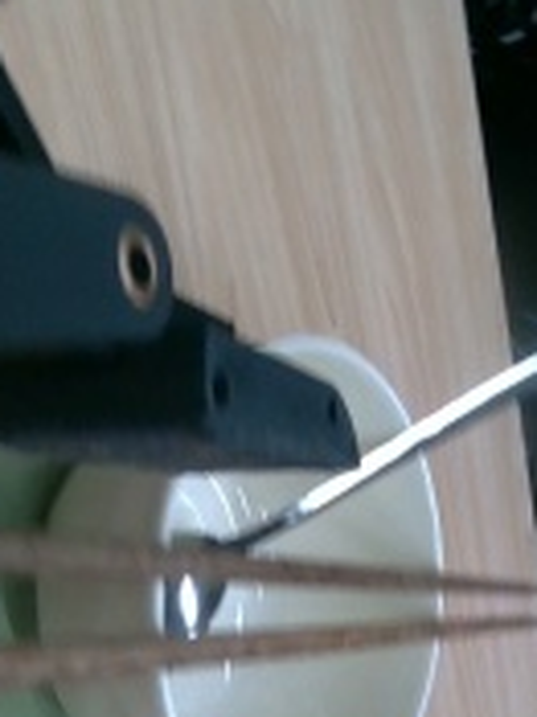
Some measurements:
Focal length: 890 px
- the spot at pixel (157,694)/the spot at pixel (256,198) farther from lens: The spot at pixel (256,198).
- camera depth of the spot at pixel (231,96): 31.3 centimetres.
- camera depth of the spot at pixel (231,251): 30.4 centimetres.
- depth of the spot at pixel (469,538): 43.5 centimetres.
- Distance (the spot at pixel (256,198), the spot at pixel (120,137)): 6.2 centimetres.
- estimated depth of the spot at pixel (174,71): 29.1 centimetres.
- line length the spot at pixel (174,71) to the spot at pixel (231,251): 5.5 centimetres.
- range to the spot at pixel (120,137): 26.9 centimetres.
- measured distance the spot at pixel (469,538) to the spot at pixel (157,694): 30.4 centimetres.
